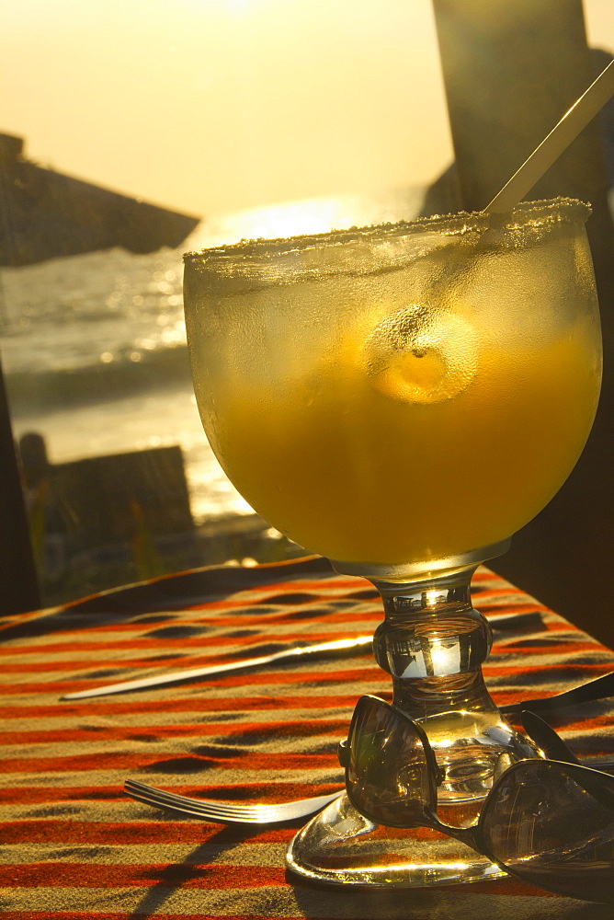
the margarita glass located at x=404, y=452 tip-to-tip length - 18.3 centimeters
the salted rim located at x=403, y=230 tip-to-tip length - 11.0 centimeters
width of the margarita glass located at x=404, y=452 in scene - 10.1 centimeters
the salted rim located at x=403, y=230 camera distance - 36.6 centimeters
